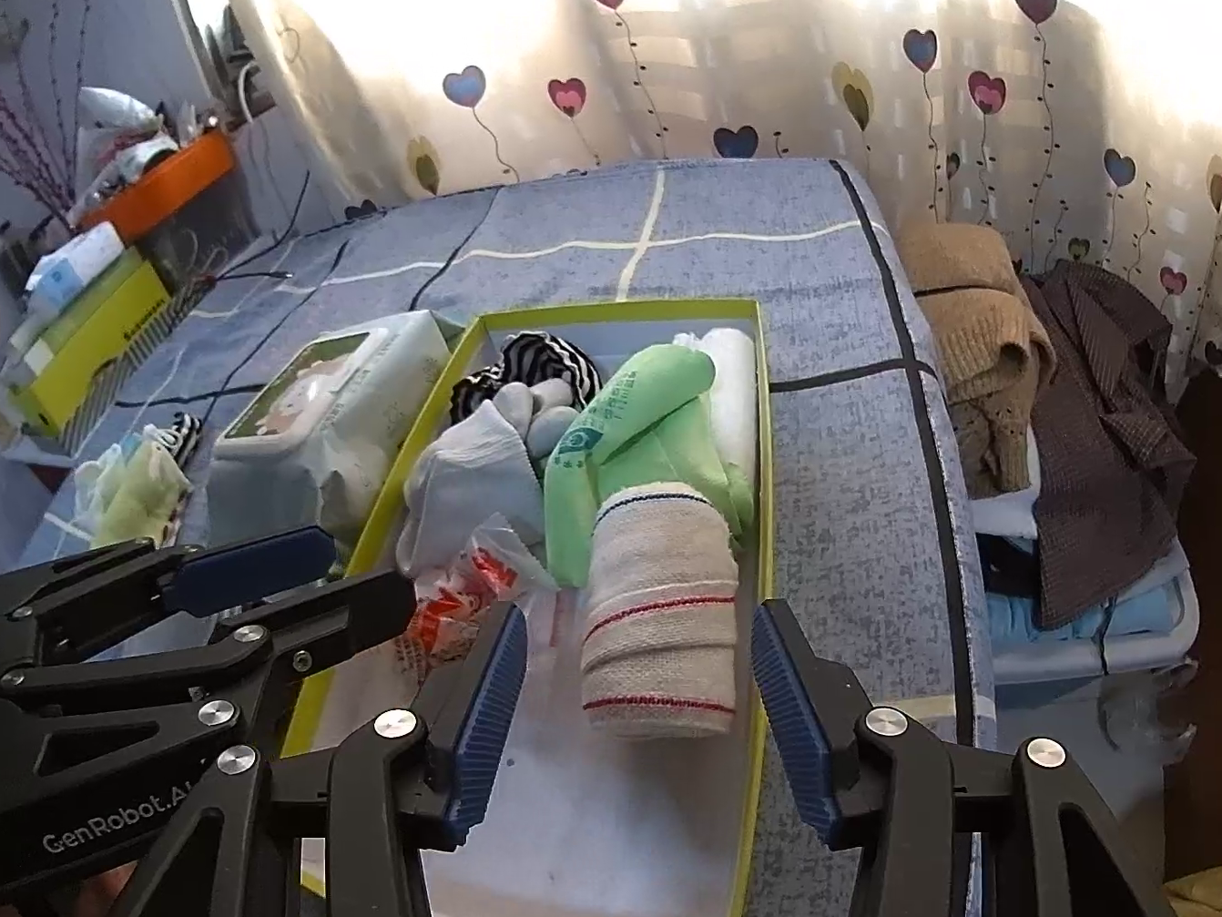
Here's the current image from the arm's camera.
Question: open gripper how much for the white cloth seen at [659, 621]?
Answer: around 0.043 m

